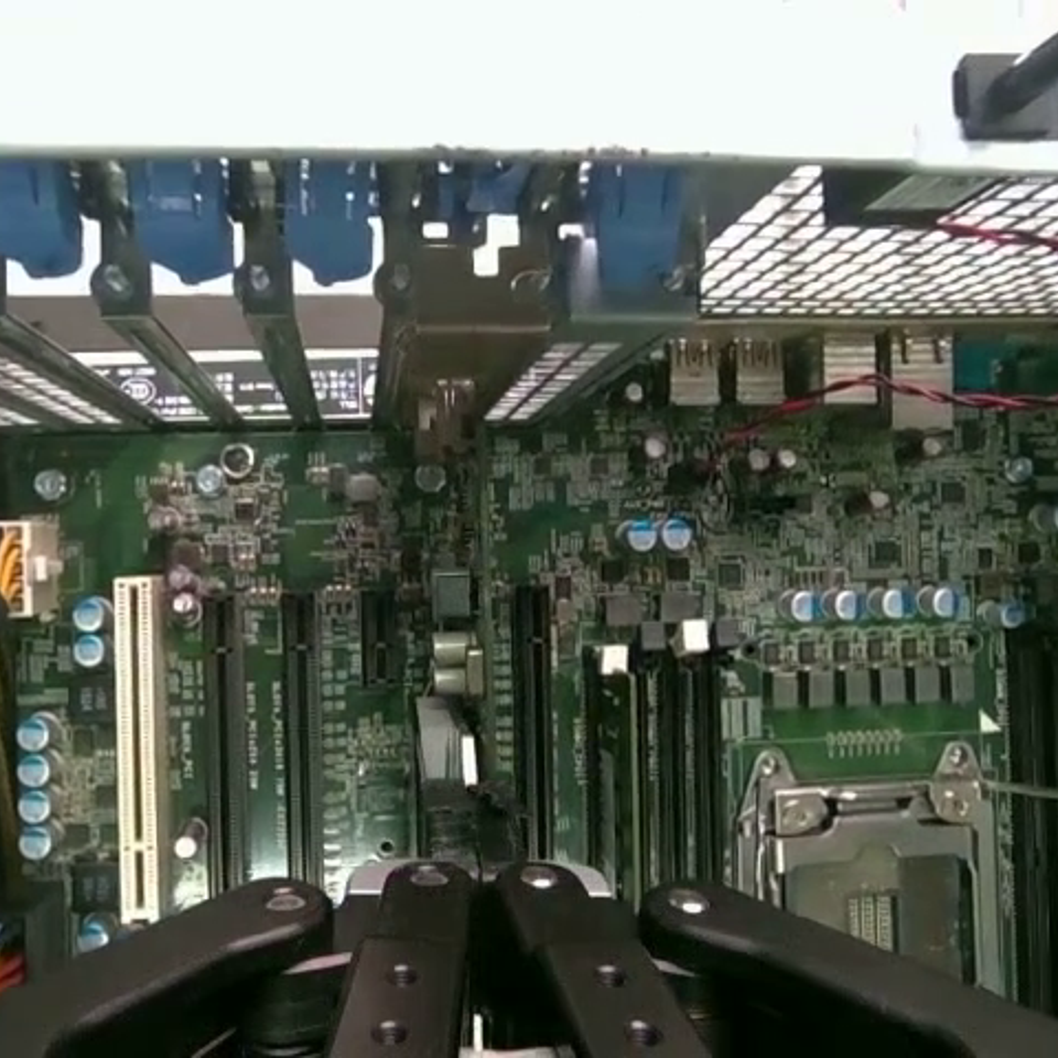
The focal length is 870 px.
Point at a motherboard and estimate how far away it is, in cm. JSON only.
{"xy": [710, 629], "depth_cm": 22.6}
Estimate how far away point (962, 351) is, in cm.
23.6
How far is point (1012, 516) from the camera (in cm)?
25.1
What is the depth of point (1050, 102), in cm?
9.3
